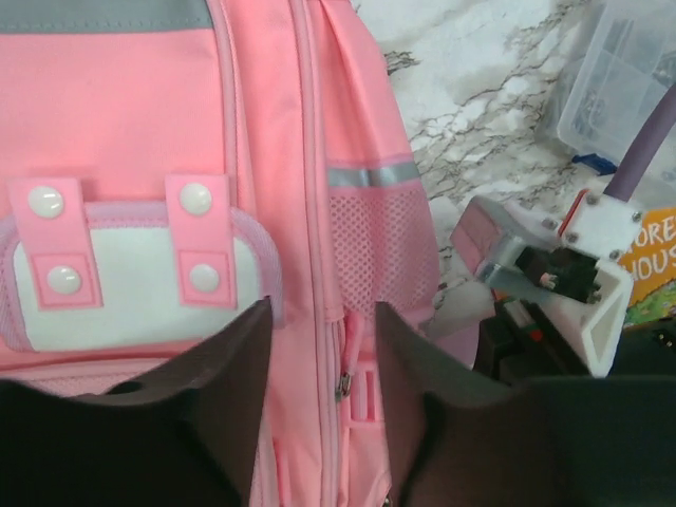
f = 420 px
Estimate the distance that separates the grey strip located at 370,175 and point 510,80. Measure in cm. 21.7
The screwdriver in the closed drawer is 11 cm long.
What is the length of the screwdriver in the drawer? 11 cm
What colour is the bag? The bag is pink.
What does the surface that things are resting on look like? White marble with grey veins
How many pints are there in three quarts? Six pints
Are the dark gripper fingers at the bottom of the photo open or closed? The gripper is open, with a gap between its fingers.
